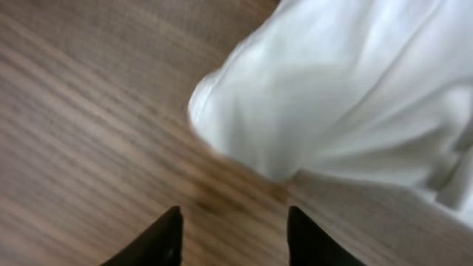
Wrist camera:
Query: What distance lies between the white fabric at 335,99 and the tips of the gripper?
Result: Around 0.060 m to the white fabric at 335,99.
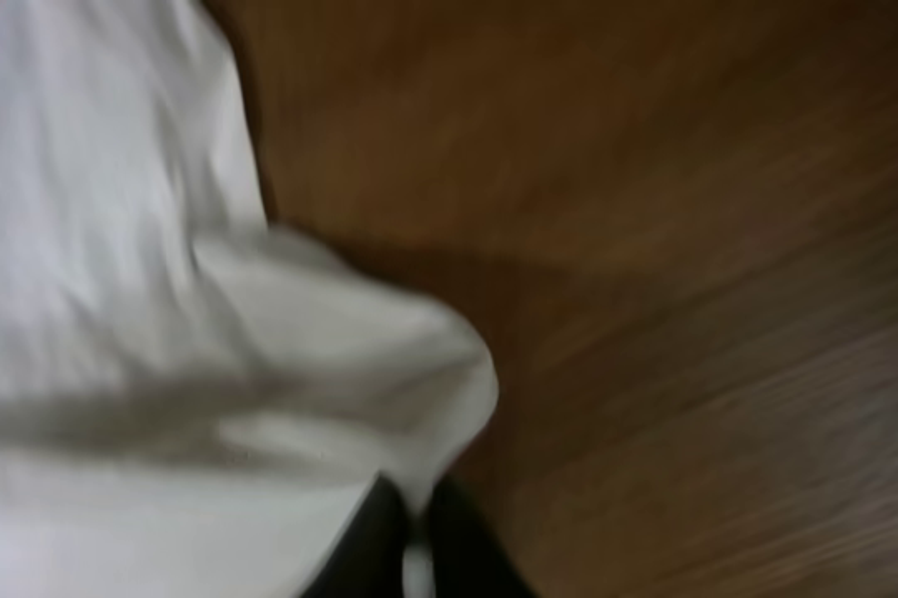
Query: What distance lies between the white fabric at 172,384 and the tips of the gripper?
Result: Around 0.103 m to the white fabric at 172,384.
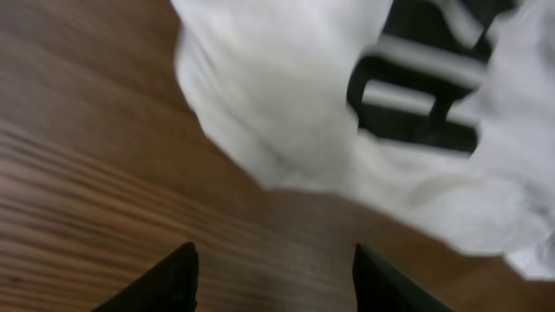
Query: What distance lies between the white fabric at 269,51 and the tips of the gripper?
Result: Around 0.091 m to the white fabric at 269,51.
